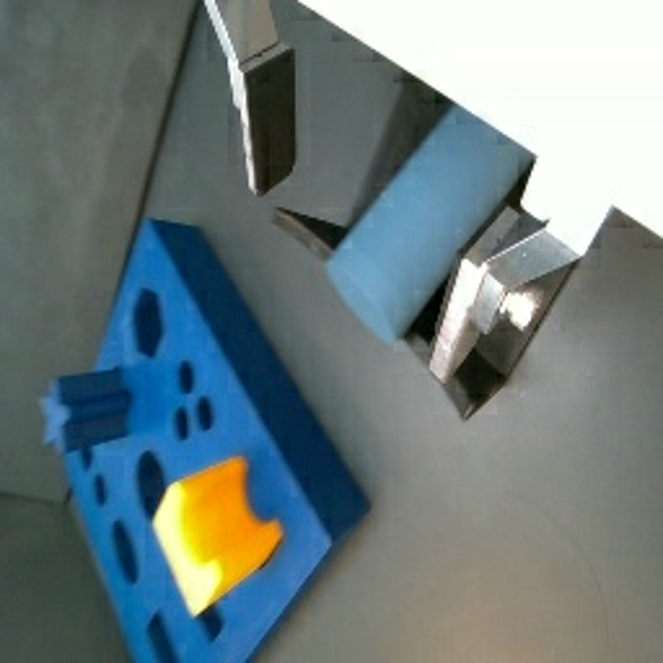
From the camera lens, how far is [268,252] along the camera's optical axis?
31.0 centimetres

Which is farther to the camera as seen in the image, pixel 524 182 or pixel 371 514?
pixel 371 514

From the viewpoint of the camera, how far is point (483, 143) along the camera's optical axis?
17.9 cm

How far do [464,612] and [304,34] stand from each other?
0.986ft

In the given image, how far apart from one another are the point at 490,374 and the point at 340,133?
6.03 inches

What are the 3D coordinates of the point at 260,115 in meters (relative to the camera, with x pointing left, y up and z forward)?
(0.022, 0.058, 0.142)

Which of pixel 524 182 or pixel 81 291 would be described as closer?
pixel 524 182

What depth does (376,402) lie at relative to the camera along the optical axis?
263mm

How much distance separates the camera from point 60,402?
29.8 centimetres

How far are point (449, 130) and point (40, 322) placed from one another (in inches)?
16.71

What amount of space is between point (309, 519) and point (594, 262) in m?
0.18

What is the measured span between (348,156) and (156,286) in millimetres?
161

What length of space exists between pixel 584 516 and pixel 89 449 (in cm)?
40.9

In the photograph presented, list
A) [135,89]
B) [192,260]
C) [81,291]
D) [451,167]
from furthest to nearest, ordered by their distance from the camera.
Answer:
[81,291] → [135,89] → [192,260] → [451,167]

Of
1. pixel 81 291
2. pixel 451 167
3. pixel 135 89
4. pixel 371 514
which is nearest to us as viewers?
pixel 451 167

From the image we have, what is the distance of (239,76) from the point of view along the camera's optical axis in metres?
0.13

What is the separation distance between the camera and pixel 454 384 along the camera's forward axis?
0.552ft

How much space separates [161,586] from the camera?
31.8 cm

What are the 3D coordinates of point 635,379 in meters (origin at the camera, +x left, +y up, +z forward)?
(-0.146, -0.016, 0.187)

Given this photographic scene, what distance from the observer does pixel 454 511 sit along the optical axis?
0.777 feet

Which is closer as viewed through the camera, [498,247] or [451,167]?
[498,247]

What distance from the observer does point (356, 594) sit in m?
0.28

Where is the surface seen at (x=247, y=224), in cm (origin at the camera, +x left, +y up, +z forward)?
(6.0, 6.5, 32.1)
